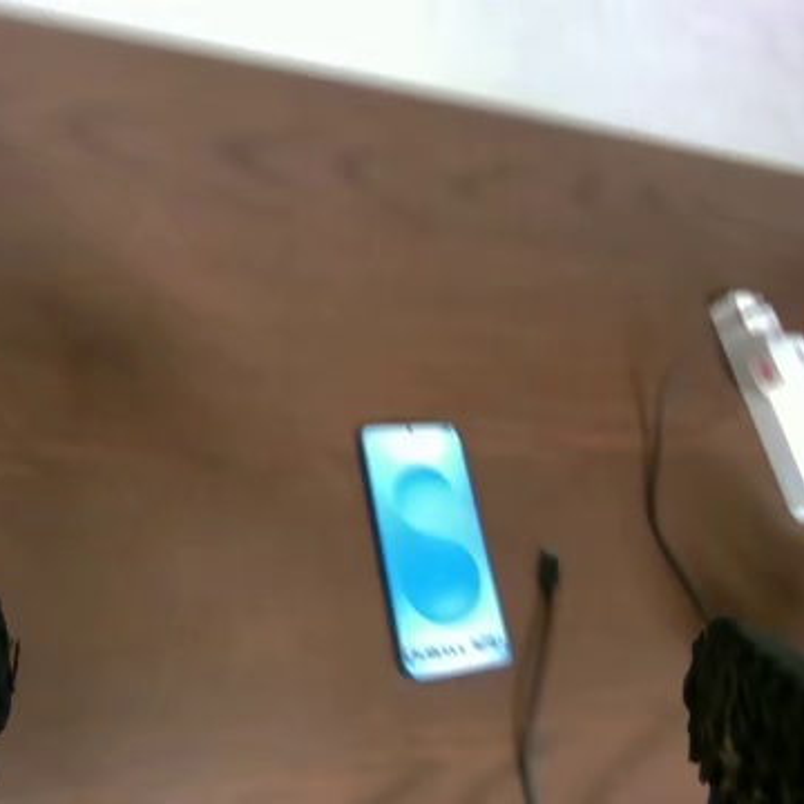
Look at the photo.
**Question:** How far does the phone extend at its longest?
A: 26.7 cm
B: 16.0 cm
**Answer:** B

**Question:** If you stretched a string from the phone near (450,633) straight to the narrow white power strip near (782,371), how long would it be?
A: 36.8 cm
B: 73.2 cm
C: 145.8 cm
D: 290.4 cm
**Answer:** A

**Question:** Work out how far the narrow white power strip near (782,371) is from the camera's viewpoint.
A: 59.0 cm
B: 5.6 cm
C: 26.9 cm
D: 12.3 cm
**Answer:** A

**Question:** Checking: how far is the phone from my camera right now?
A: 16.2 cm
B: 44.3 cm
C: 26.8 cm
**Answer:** B

